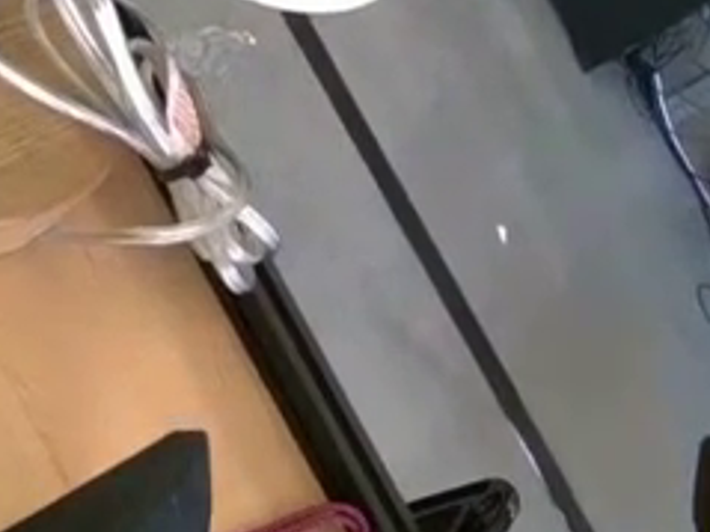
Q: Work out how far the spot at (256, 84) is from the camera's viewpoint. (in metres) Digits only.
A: 1.782
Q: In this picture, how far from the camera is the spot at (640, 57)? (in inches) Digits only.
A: 113.7
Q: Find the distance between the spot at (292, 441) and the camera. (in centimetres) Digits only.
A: 39.9
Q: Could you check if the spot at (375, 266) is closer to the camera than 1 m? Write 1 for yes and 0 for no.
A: 0
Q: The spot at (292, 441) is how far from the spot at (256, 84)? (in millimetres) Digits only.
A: 1448
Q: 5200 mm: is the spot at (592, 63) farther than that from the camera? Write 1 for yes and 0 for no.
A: 0
